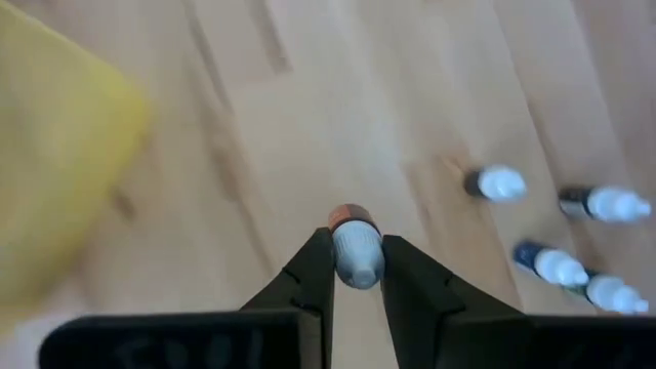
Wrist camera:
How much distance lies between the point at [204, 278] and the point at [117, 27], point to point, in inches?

6.4 inches

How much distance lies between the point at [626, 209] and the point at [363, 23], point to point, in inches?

6.9 inches

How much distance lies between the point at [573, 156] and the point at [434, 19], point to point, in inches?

4.8 inches

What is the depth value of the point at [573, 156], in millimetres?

206 millimetres

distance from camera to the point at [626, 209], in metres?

0.166 metres

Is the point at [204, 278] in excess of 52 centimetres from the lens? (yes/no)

no

